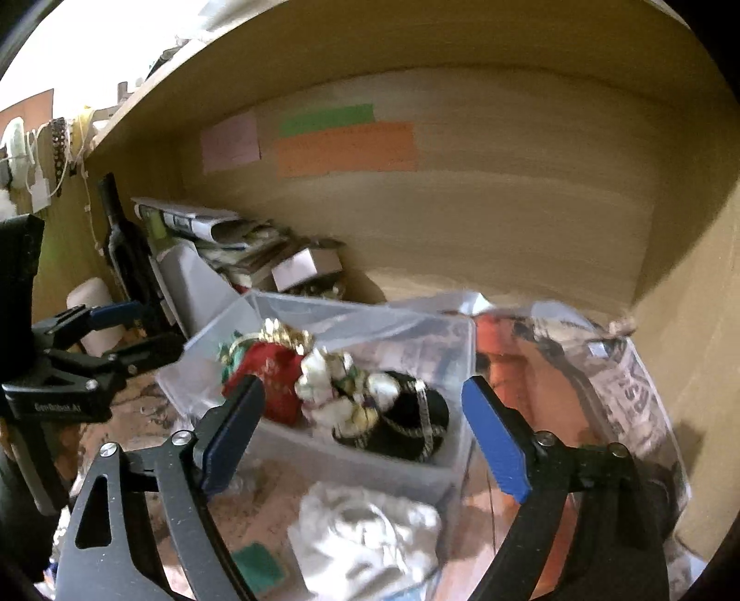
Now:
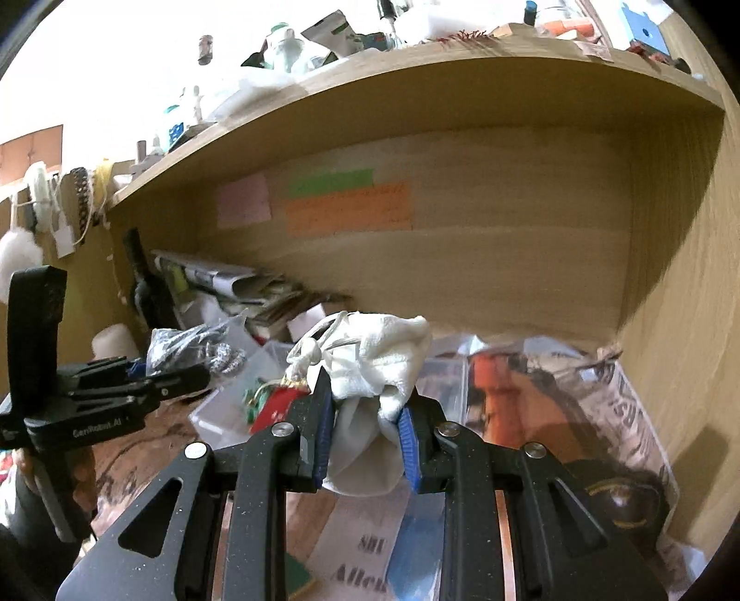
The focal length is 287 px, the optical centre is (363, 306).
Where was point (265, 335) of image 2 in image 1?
[246, 283]
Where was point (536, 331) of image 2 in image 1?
[545, 295]
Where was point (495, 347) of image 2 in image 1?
[501, 309]
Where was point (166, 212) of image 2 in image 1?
[149, 159]
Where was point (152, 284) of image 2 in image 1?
[127, 232]
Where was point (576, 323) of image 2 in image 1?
[590, 292]
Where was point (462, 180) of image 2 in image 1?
[475, 120]
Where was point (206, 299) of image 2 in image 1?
[185, 245]
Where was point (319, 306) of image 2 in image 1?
[307, 252]
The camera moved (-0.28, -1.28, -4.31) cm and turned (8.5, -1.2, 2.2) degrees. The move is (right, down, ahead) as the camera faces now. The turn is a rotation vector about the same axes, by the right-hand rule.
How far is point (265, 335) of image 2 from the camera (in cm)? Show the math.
Same point in image 1: (246, 283)
Lens distortion: too large to triangulate
Depth ≈ 41.0 cm
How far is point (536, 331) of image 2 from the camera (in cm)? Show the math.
Same point in image 1: (545, 295)
Lens distortion: too large to triangulate
Depth ≈ 35.2 cm
